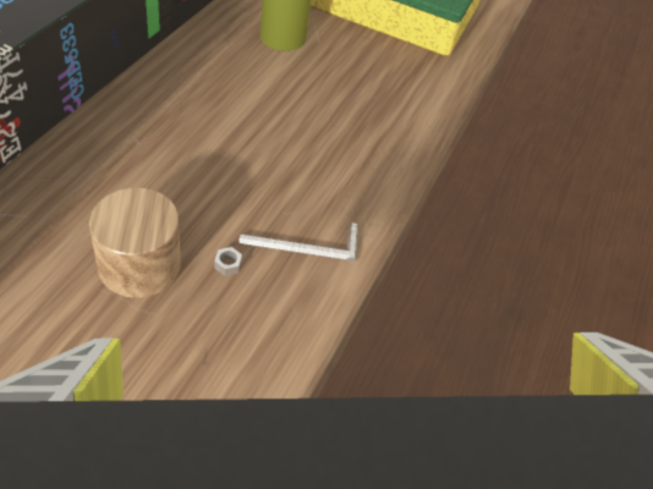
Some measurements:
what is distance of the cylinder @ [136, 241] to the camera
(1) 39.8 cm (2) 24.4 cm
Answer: 2
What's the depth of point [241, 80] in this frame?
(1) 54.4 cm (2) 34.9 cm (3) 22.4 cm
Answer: 2
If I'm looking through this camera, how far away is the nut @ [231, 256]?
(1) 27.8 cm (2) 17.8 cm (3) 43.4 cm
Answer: 1
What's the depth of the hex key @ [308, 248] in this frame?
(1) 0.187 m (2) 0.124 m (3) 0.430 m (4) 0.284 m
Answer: 4
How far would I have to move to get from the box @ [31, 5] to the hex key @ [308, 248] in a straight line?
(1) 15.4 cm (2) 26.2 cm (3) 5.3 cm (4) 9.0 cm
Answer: 1
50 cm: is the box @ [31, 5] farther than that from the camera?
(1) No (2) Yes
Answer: 1
